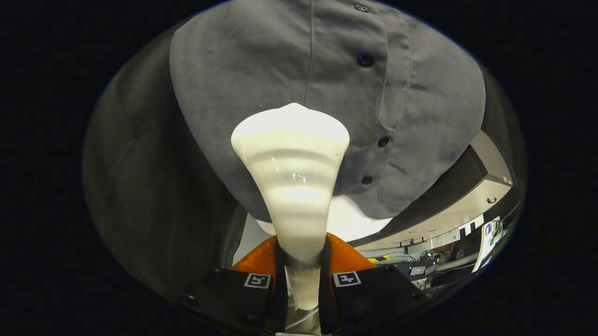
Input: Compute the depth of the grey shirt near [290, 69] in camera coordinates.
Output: Maybe 94 mm.
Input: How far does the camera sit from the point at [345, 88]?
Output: The depth is 109 mm.
